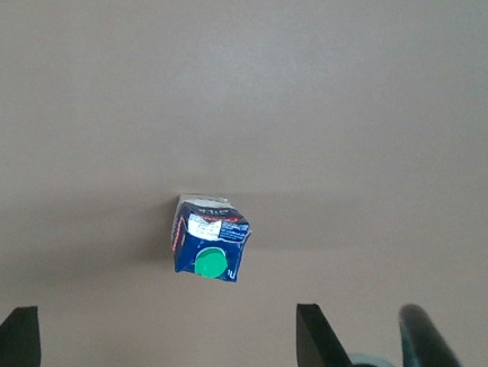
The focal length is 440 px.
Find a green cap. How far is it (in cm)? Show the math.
Location: (210, 264)
Opposite edges: (195, 263), (227, 263)
Span in pixels = 227 - 195 = 32 px
True span: about 3.3 cm
Depth = focal length * true span / span in pixels = 440 * 3.3 / 32 = 45.4 cm
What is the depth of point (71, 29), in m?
0.632
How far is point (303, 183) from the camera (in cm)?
65.6
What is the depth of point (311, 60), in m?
0.641
